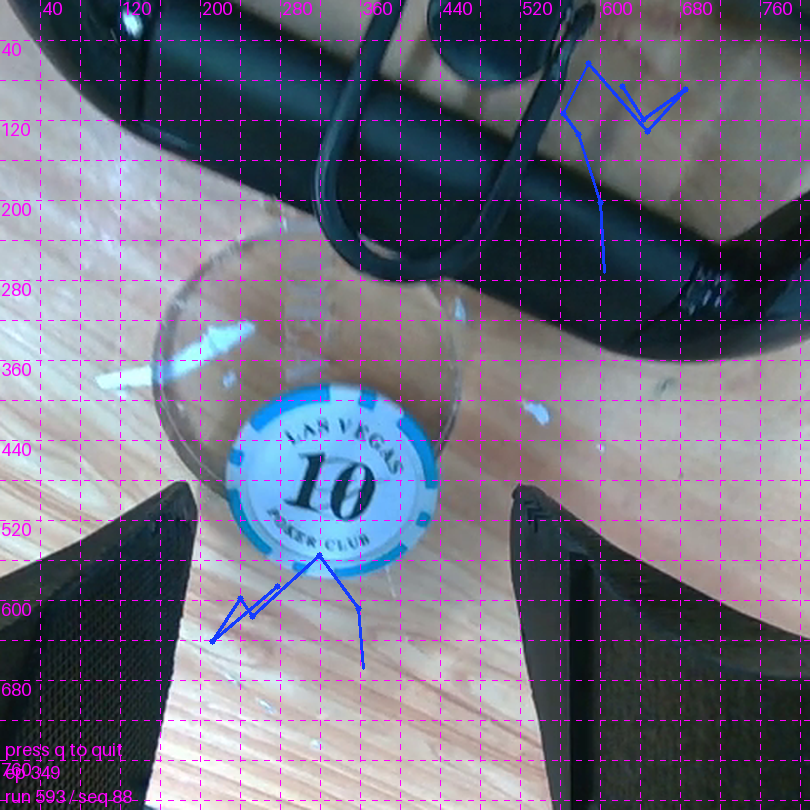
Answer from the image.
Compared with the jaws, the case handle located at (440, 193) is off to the right.
